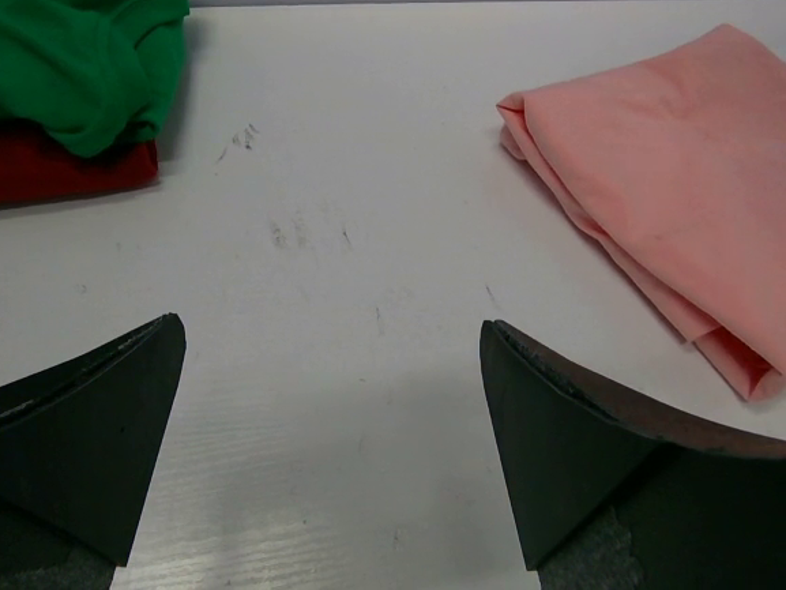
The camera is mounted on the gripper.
With the bright green t-shirt at 55,32 as the goal, is the required motion of the pink cloth at 659,153 to the left or to the right in the image?
[a] left [b] right
Answer: a
In the photo, compared with the bright green t-shirt at 55,32, is the pink cloth at 659,153 down or up?
[a] up [b] down
Answer: b
